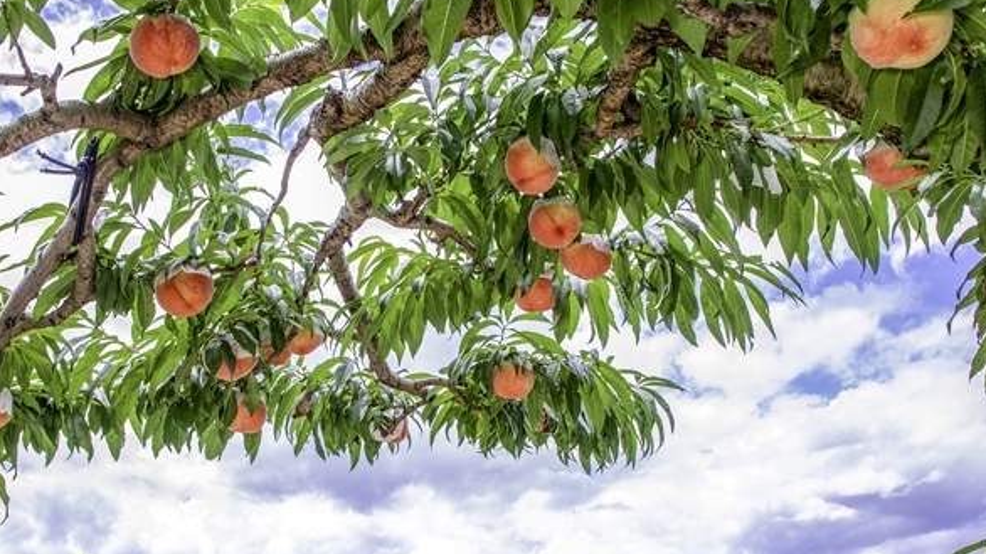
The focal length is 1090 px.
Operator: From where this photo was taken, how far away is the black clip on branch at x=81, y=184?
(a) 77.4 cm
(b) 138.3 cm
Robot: (b)
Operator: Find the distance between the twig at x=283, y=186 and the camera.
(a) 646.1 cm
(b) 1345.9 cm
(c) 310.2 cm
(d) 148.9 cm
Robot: (d)
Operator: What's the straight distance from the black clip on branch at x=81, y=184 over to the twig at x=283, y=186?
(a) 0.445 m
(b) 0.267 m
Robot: (b)
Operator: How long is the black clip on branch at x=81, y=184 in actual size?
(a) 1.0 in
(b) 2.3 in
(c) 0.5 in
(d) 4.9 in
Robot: (d)
